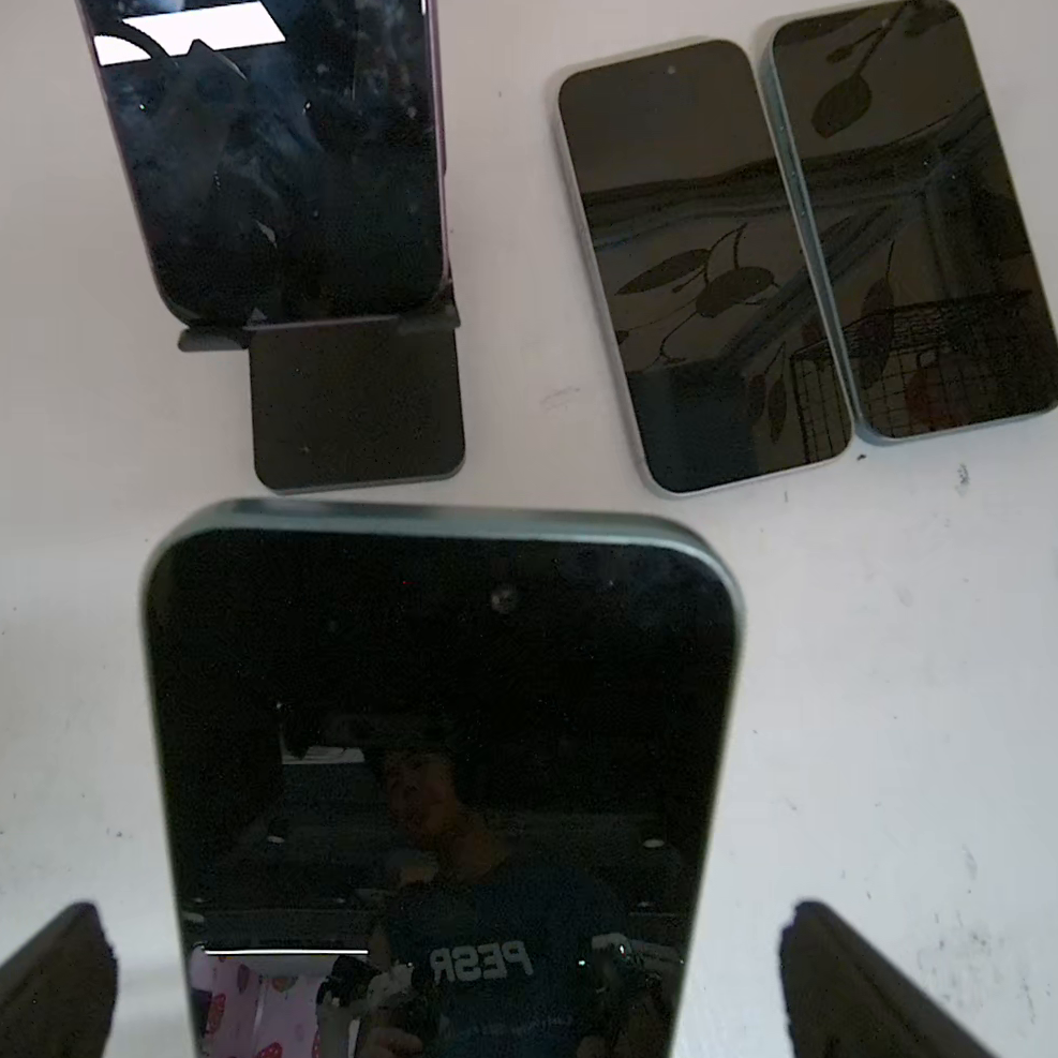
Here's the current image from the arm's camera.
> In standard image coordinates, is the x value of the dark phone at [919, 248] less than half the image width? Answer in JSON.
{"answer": "no"}
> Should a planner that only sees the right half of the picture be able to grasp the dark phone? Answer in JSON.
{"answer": "yes"}
